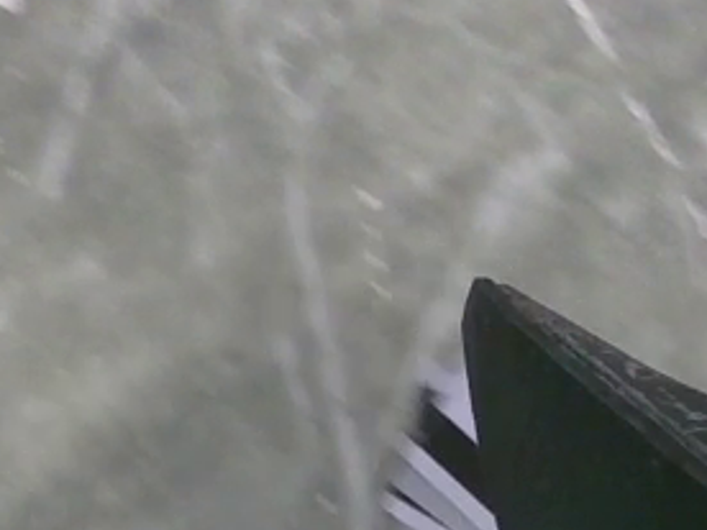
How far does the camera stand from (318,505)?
34.0 cm

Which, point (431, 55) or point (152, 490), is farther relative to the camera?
point (431, 55)

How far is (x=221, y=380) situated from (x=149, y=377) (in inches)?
0.86

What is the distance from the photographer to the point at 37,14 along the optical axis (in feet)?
1.14

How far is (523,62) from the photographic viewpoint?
15.10 inches

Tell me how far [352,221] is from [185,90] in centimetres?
6.8

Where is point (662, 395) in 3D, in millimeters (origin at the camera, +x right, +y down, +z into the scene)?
(28, 12, 108)

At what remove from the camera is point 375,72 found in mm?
370

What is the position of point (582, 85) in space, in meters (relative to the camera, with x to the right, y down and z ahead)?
(0.076, -0.062, 0.387)

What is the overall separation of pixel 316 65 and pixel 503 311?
9.48 inches

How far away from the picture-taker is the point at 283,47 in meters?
0.36

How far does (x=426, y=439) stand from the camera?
348mm

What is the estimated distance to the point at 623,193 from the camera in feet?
1.26

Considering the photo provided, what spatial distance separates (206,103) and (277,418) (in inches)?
4.03

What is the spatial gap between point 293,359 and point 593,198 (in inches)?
4.52

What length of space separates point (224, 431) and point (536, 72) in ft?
0.53

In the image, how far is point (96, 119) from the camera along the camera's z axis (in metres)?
0.34

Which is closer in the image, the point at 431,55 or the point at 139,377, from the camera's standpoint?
the point at 139,377

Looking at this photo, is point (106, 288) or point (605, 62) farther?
point (605, 62)

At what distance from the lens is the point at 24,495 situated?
32.0 cm

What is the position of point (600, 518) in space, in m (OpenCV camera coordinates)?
(0.022, 0.023, 0.107)
